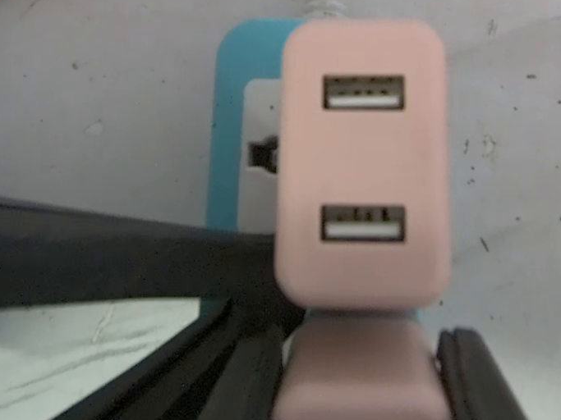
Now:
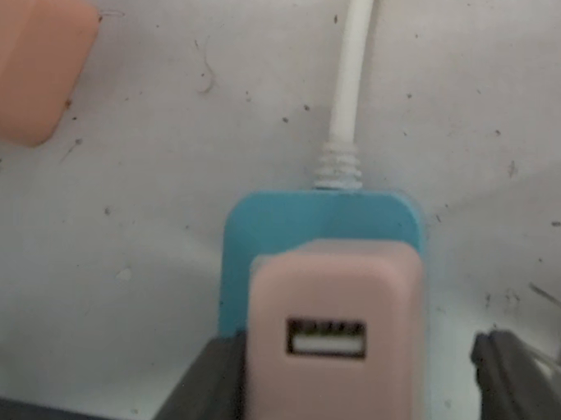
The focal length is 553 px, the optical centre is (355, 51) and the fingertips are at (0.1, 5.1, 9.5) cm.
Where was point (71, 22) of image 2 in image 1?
out of view
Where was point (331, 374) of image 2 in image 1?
[370, 123]
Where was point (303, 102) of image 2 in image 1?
out of view
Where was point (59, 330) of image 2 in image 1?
[22, 184]
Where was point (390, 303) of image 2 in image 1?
[428, 58]
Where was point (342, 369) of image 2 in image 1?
[382, 118]
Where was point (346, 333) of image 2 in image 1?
[382, 91]
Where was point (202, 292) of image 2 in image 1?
[183, 144]
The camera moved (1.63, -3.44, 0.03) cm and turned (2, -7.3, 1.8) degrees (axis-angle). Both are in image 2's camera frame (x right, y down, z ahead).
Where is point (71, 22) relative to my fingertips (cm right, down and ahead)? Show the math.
Same point in image 1: out of view, so can't triangulate
Depth: about 17.5 cm
Right of the camera = (x - centre x) * depth / focal length = (71 - 355) * 17.5 / 553 = -9.0 cm
Down from the camera = (y - centre y) * depth / focal length = (22 - 51) * 17.5 / 553 = -0.9 cm
Offset = (right, down, depth) - fingertips = (-9.0, -0.9, 17.5) - (0.1, 5.1, 9.5) = (-9.1, -6.0, 8.0) cm
Would closing now pinch that exact spot? no
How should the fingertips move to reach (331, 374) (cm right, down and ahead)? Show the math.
Same point in image 1: (370, 123)
Lens distortion: small
With the camera's turn undone = (370, 123) rotated by (-2, 7.3, -1.8) degrees = (444, 142)
Disparity in y = 142 - 374 = -232 px
Pixels from centre = 142 - 51 = 91 px
Depth = (focal length * move down - pixels from centre * move ahead) / disparity = (553 * (-3.44) - 91 * 0.03) / (-232) = (-1902.32 - 2.73) / (-232) = -1905.05 / (-232) = 8.2 cm
Right of the camera: about -0.4 cm
Down from the camera: about 4.5 cm
Offset = (right, down, depth) - fingertips = (-0.4, 4.5, 8.2) - (0.1, 5.1, 9.5) = (-0.5, -0.6, -1.3) cm
Would closing now pinch that exact spot? maybe
